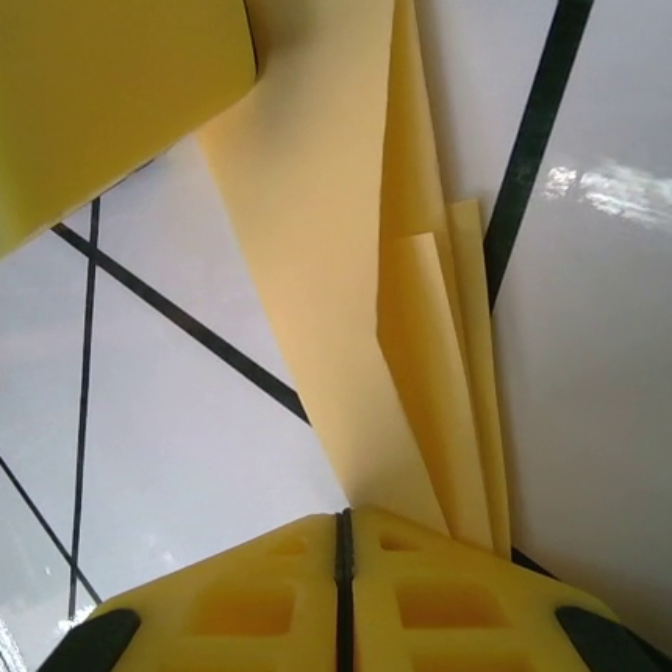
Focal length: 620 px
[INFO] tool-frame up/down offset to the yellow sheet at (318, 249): Up: 4.1 cm.
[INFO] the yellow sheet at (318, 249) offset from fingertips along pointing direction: 1.8 cm.
